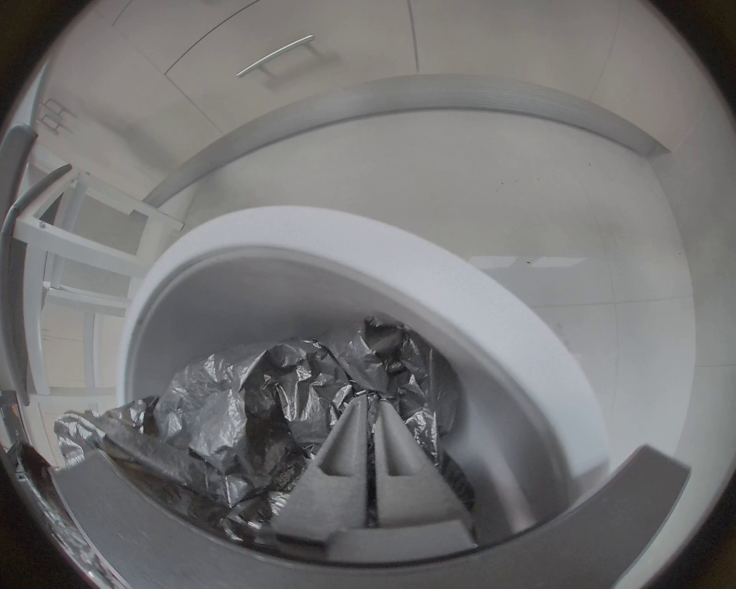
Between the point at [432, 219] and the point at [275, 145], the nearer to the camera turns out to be the point at [432, 219].
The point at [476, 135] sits 305 mm from the camera.
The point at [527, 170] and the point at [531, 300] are 248 mm apart.
